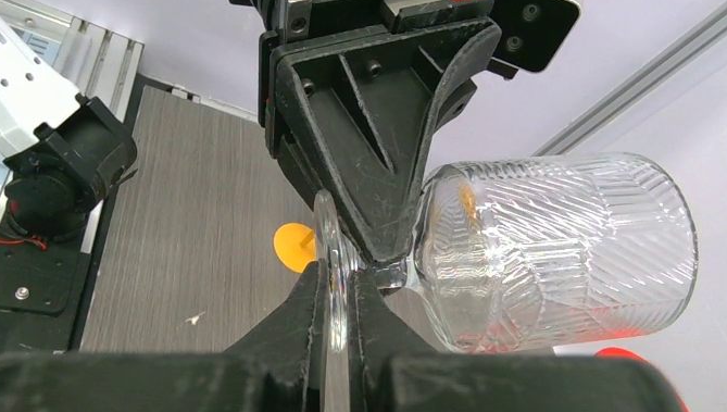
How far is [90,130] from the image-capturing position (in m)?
0.38

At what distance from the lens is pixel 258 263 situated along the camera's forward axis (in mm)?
566

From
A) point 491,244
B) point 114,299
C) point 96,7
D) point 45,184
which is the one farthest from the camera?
point 96,7

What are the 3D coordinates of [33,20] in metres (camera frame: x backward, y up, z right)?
(-0.573, 0.231, -0.411)

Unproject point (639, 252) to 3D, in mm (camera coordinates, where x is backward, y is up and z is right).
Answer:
(-148, -15, 86)

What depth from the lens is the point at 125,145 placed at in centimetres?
40.2

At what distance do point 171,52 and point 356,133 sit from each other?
60.7 centimetres

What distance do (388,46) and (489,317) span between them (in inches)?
4.26

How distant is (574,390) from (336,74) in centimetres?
16.0

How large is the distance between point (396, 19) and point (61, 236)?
405 millimetres

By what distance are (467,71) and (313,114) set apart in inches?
2.92

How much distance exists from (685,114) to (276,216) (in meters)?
0.65

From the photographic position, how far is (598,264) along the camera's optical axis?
5.80 inches

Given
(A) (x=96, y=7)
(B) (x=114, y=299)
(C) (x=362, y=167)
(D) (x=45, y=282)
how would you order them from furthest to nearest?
(A) (x=96, y=7) > (B) (x=114, y=299) > (D) (x=45, y=282) > (C) (x=362, y=167)

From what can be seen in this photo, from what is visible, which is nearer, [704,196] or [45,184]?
[45,184]

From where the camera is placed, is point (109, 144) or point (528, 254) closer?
point (528, 254)

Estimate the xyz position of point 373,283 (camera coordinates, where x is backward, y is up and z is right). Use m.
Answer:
(-0.125, -0.021, 0.002)

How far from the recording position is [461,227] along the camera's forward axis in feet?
0.49

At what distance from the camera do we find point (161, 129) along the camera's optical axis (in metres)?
0.60

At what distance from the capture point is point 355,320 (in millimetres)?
97

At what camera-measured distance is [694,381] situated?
0.64m

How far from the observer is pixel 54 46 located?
575 mm

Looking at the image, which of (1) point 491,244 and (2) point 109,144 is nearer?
(1) point 491,244
